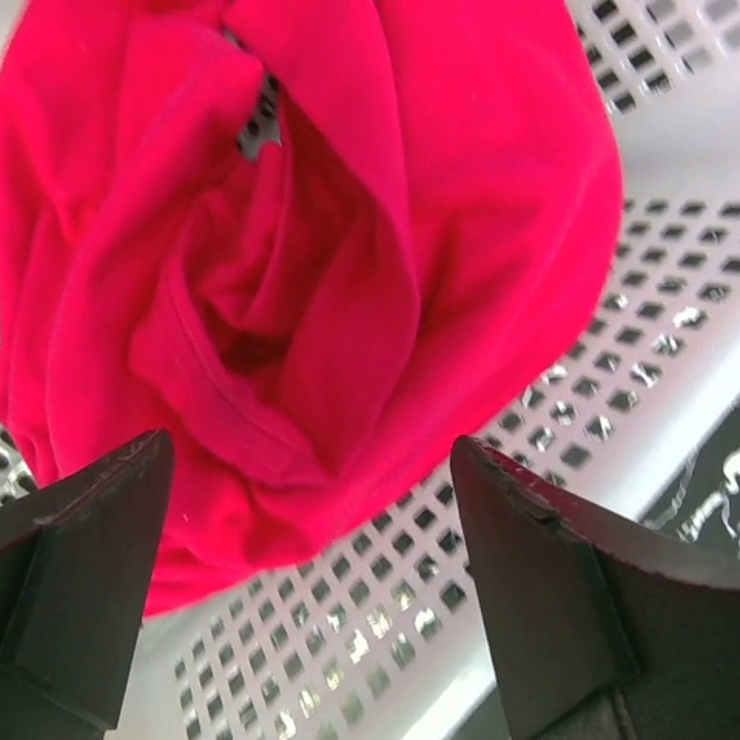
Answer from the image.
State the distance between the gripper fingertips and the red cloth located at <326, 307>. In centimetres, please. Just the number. 4.8
